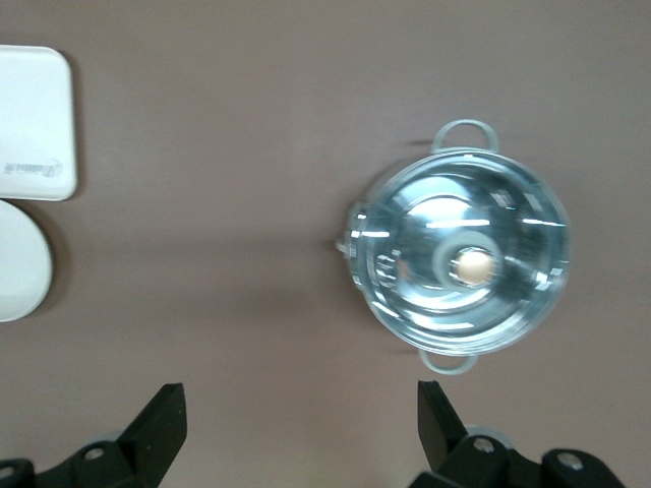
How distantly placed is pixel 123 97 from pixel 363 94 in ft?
1.158

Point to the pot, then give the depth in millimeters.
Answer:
[460,252], 409 millimeters

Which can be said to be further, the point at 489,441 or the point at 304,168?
the point at 304,168

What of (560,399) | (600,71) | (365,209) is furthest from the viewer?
(560,399)

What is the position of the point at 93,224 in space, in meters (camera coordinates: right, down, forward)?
(-0.369, -0.034, 0.613)

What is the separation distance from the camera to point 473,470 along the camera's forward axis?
93 mm

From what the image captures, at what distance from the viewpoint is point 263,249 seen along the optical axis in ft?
1.982

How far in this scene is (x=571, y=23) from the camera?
52.4 cm

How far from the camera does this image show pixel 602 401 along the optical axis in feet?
2.012

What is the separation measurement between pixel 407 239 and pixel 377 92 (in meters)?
0.215

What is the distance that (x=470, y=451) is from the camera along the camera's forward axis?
101 millimetres

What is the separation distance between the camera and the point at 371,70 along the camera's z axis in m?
0.549

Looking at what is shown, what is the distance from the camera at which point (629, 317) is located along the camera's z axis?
23.15 inches

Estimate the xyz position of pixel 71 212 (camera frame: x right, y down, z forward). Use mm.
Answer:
(-402, -51, 612)

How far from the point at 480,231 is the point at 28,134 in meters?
0.669

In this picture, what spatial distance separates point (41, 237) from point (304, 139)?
0.439 metres

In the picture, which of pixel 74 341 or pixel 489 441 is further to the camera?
pixel 74 341

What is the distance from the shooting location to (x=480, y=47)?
1.757 ft
